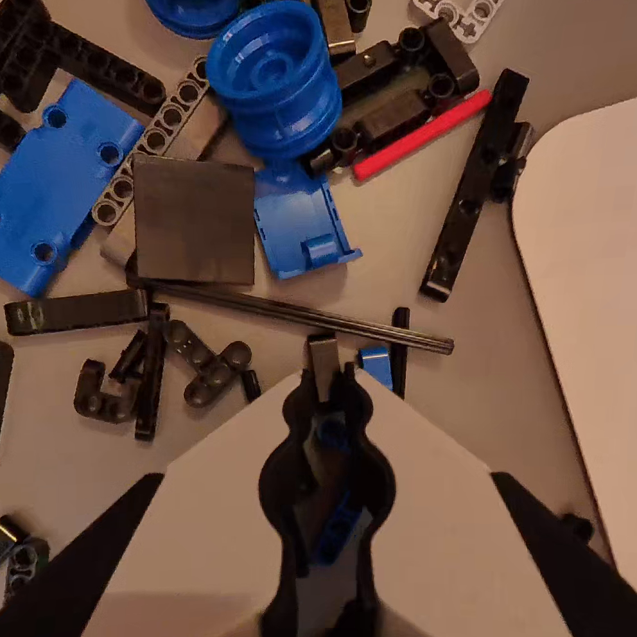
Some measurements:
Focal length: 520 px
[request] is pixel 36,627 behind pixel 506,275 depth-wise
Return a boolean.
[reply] False
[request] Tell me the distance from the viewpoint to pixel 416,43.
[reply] 170 millimetres
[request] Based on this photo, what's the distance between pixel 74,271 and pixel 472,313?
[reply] 119 millimetres
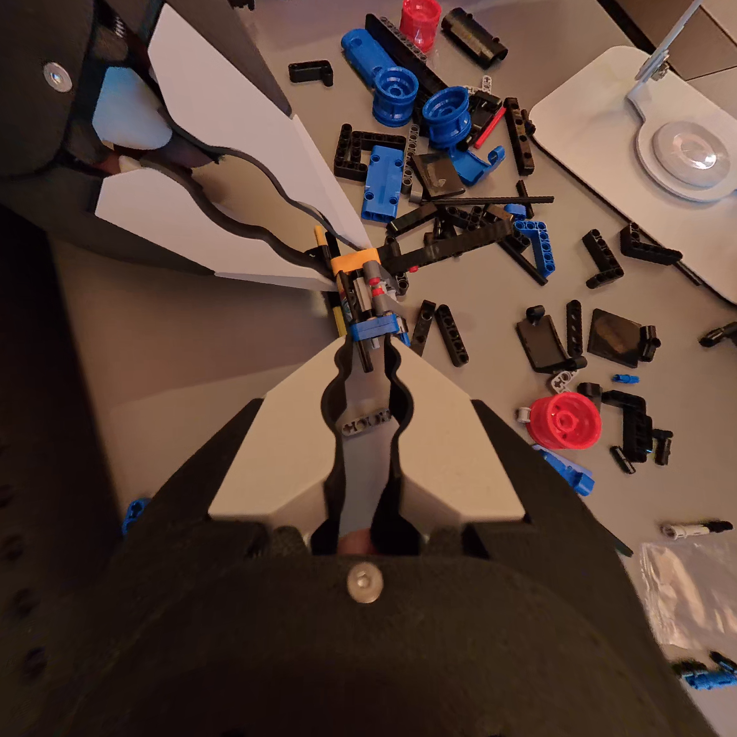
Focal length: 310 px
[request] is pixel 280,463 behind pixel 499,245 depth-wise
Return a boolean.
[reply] False
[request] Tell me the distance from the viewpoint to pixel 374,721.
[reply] 37 millimetres
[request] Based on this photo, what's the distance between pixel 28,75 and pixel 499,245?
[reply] 226 millimetres
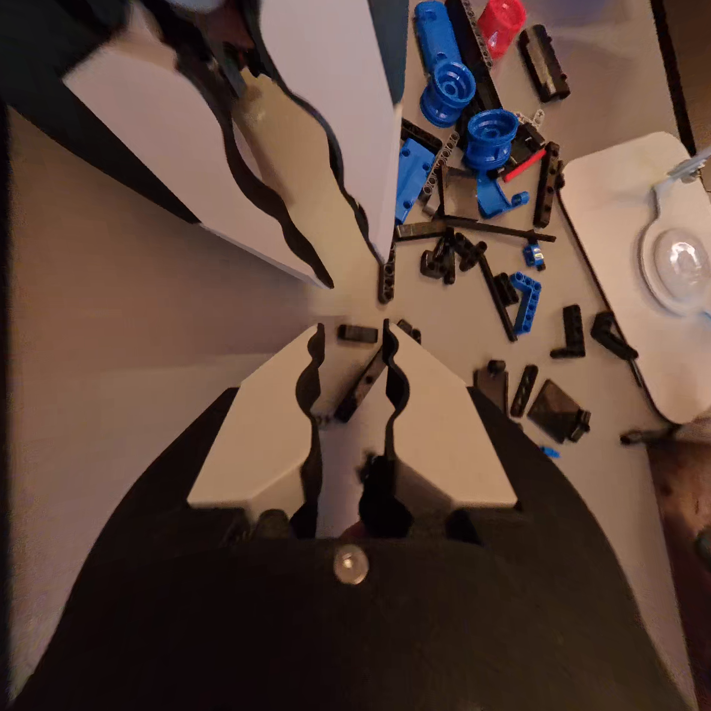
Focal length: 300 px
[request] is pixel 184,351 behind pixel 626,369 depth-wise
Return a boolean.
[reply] False
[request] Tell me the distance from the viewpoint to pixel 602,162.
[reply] 250 millimetres
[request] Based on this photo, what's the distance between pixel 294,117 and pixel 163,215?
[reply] 101 millimetres
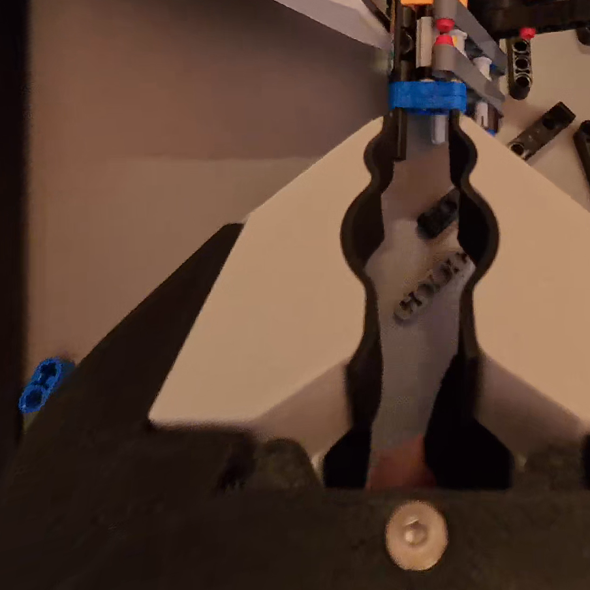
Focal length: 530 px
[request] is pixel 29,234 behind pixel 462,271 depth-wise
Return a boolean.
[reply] True
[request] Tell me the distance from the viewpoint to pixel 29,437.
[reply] 76 millimetres
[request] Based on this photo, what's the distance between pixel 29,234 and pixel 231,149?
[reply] 71 millimetres
